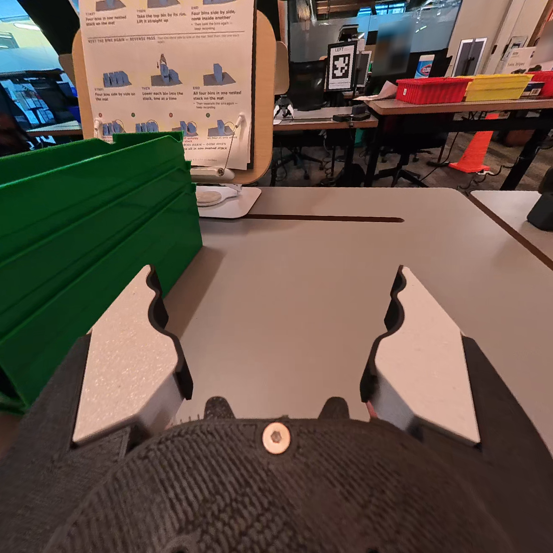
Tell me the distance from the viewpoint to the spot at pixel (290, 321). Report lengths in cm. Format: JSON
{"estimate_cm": 26.9}
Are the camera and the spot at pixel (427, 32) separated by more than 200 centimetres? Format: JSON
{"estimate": true}
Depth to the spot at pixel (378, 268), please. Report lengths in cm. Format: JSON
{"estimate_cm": 33.2}
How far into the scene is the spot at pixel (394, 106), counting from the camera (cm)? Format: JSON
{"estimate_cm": 130.1}
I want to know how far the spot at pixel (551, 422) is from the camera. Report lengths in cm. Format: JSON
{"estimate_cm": 18.1}
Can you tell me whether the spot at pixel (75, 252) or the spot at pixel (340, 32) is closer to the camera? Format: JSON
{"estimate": "spot at pixel (75, 252)"}
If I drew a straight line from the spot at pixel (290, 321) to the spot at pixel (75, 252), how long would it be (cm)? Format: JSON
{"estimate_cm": 20.6}
